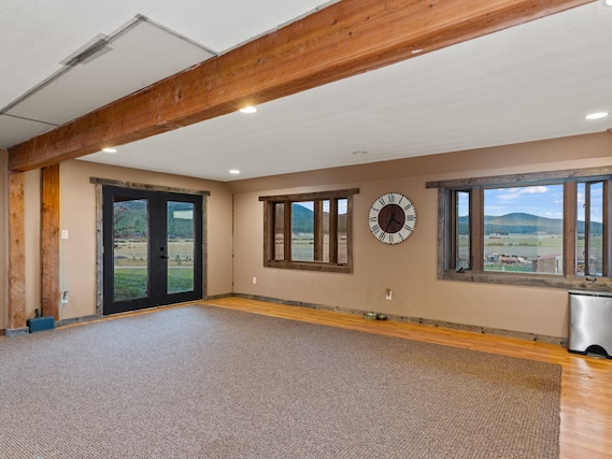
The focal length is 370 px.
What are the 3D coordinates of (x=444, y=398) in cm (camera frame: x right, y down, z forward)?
(108, 131, 287)

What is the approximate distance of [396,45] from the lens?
162cm

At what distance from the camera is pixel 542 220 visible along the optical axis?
526cm

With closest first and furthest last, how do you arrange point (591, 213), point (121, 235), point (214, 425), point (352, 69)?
point (352, 69), point (214, 425), point (591, 213), point (121, 235)

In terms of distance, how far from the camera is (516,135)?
4.02m

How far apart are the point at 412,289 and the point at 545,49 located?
12.8 ft

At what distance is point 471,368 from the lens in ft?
11.6

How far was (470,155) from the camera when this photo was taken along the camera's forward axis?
4790mm

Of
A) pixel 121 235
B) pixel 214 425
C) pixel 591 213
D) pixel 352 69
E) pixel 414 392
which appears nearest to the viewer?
pixel 352 69

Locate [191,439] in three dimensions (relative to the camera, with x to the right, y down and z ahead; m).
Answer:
(-0.70, 1.29, 2.31)

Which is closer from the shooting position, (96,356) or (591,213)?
(96,356)

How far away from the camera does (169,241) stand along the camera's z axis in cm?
679

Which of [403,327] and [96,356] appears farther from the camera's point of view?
[403,327]

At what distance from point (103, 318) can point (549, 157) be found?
6.53 metres

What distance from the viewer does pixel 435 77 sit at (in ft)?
8.38

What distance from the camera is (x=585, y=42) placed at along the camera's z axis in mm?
2053

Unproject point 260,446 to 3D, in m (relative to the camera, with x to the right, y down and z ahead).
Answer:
(-0.27, 1.29, 2.23)

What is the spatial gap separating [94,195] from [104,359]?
2950 millimetres

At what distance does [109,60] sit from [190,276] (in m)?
5.27

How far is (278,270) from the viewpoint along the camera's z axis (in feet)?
23.5

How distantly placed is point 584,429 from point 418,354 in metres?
1.68

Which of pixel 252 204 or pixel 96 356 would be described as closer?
pixel 96 356

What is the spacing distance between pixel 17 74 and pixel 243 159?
299 centimetres
